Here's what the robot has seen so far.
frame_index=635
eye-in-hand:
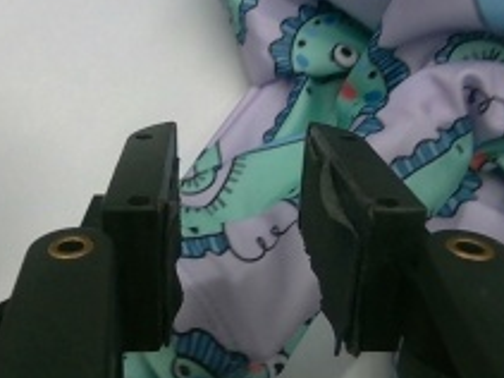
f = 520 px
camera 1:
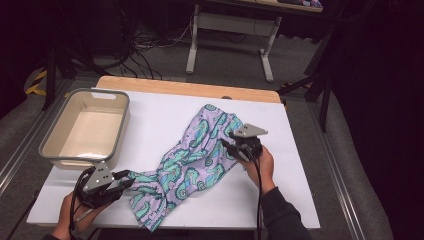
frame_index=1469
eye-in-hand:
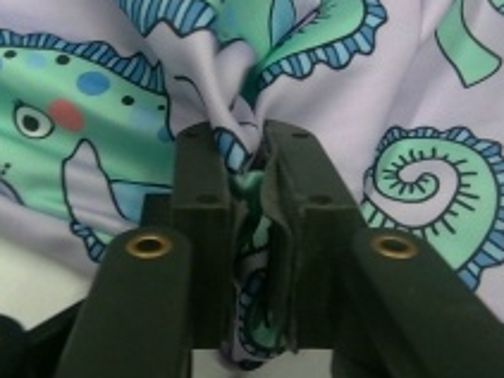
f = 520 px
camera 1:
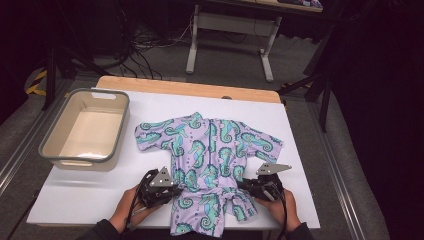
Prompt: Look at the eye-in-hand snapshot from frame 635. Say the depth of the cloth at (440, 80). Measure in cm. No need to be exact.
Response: 16 centimeters

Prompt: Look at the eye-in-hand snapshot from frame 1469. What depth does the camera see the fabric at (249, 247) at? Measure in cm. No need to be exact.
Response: 9 centimeters

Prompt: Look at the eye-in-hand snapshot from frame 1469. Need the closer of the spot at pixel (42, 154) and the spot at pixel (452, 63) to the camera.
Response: the spot at pixel (42, 154)

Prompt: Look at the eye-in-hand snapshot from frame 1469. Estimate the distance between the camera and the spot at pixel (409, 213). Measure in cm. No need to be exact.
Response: 11 centimeters

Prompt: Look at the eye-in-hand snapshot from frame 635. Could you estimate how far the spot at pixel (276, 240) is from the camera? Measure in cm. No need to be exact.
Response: 14 centimeters

